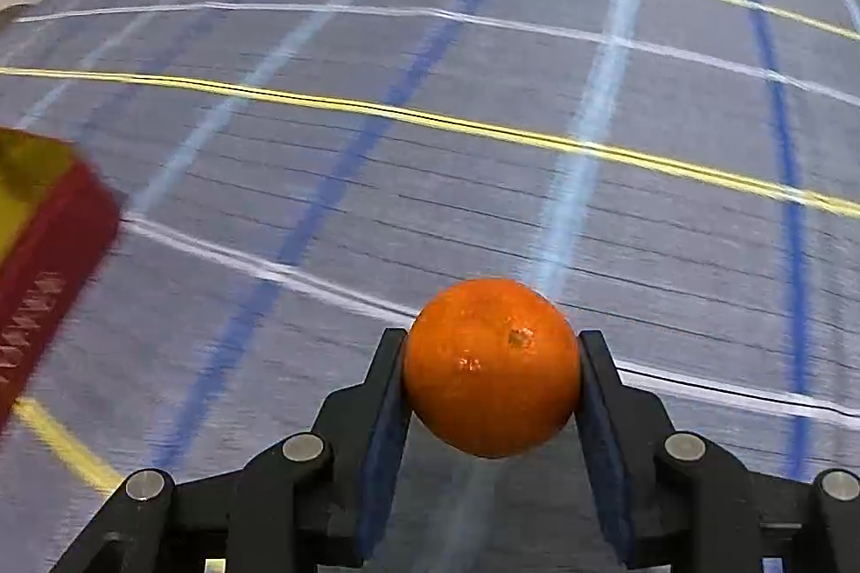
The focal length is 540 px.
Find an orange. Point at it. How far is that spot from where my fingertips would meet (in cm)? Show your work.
Where the fingertips would meet: at (494, 355), depth ≈ 12.9 cm
Orange: at (492, 366), depth ≈ 9.7 cm
Forward = object depth − fingertip depth = 9.7 − 12.9 = -3.2 cm
Right of the fingertips ≈ -0.1 cm
Down from the fingertips ≈ -0.7 cm
Total distance = √(forward² + right² + down²) = √((-3.2)² + (-0.1)² + (-0.7)²) = 3.3 cm
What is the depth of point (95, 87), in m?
0.32
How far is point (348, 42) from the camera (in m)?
0.33
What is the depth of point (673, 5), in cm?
35.9
